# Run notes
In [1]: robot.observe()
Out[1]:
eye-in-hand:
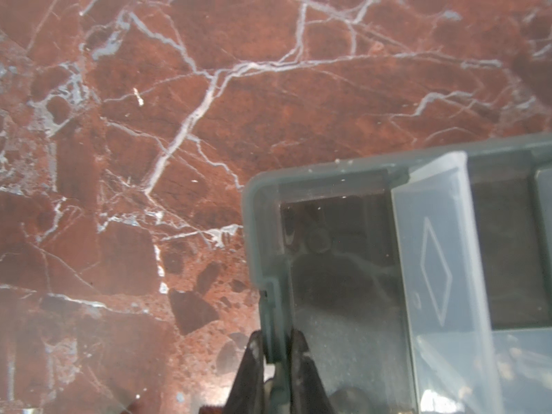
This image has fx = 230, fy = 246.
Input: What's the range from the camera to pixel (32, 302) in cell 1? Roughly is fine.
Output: That's 6 in.
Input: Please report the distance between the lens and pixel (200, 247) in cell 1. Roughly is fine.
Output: 5 in.
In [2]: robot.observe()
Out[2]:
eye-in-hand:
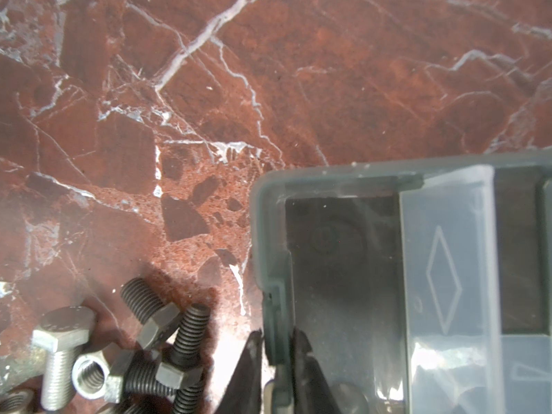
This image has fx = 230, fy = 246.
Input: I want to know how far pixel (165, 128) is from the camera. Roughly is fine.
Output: 5 in.
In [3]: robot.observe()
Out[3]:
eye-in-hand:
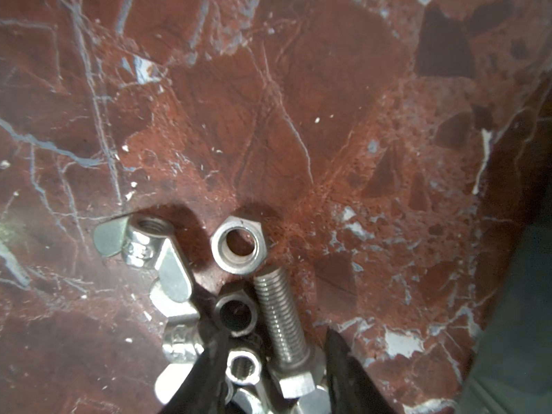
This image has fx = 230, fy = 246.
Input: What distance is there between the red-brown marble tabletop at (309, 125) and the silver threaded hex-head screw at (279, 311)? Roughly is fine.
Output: My estimate is 3 in.
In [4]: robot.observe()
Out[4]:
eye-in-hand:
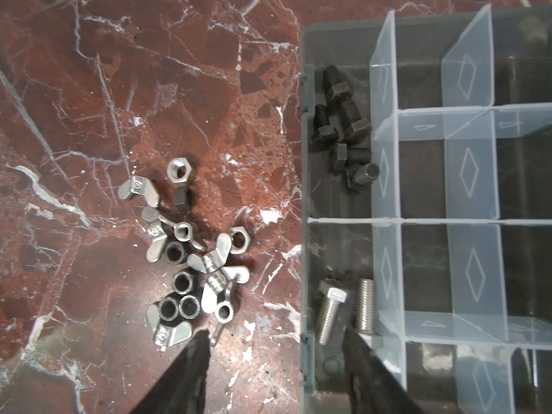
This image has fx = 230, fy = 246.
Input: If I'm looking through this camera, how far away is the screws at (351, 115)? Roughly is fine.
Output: Roughly 8 in from the viewpoint.
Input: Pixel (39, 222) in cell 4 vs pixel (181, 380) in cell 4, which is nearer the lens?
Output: That's pixel (181, 380) in cell 4.
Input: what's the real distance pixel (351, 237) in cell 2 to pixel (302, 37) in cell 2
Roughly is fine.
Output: 4 in or so.
